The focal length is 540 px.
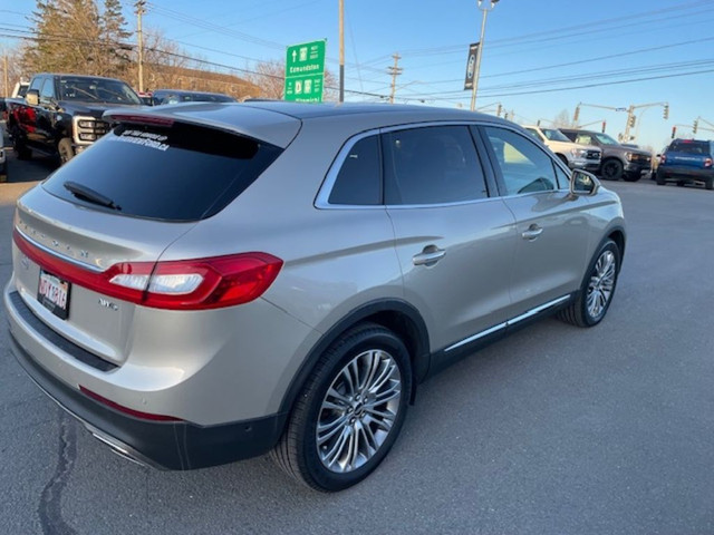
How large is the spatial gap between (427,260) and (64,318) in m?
1.65

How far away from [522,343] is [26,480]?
347 cm

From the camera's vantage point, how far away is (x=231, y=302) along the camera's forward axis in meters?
1.92

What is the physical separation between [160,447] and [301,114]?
5.14 ft

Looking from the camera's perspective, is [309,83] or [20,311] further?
[309,83]

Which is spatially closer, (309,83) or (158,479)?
(158,479)

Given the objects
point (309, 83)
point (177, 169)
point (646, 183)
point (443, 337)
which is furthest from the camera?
point (646, 183)

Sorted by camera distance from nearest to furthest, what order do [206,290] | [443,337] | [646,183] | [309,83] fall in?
[206,290] → [443,337] → [309,83] → [646,183]

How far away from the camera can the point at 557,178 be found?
161 inches

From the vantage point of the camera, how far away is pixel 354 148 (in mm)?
2547

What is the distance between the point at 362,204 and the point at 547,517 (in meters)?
1.65

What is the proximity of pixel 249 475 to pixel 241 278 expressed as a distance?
121 cm

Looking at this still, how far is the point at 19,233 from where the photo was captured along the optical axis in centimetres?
262

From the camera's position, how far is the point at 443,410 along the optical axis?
3.33 metres

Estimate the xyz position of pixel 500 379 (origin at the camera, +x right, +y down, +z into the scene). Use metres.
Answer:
(1.00, 0.78, 3.77)

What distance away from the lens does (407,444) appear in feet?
9.71

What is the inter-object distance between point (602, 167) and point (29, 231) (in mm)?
23207

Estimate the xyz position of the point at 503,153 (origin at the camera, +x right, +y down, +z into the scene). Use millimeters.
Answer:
(979, -763, 3605)

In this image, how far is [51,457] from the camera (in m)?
2.68

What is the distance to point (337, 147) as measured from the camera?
246cm

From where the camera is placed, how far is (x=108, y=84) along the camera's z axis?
11195 mm

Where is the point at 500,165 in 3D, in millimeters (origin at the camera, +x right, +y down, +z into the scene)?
(923, -657, 3480)
